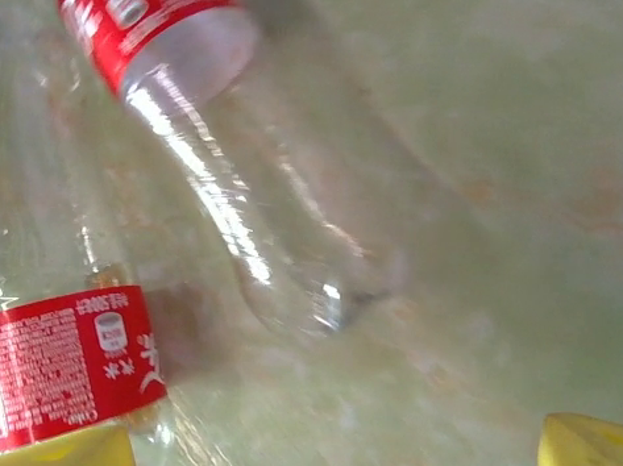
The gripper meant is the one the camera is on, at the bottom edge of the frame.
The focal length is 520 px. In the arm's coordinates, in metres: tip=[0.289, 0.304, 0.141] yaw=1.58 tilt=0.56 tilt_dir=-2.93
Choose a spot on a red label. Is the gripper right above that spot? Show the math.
Red label: at (65, 363)
Spot straight below the gripper: (370, 363)
Error right in the image ~ -0.100 m
Error up in the image ~ 0.006 m
Image right, in the arm's axes = (cos(yaw), sin(yaw)) = (cos(1.58), sin(1.58)) = (-0.009, 1.000)
Image up, in the arm's axes = (-sin(yaw), cos(yaw)) = (-1.000, -0.009)
Move = error right * image right + error up * image up = -0.100 * (-0.009, 1.000) + 0.006 * (-1.000, -0.009) = (-0.005, -0.100) m
Target = tip + move = (0.289, 0.304) + (-0.005, -0.100) = (0.284, 0.204) m
Distance to move = sqrt((-0.005)**2 + (-0.100)**2) = 0.100 m
Lined up (within 0.02 m)? 0.100 >= 0.02, so no
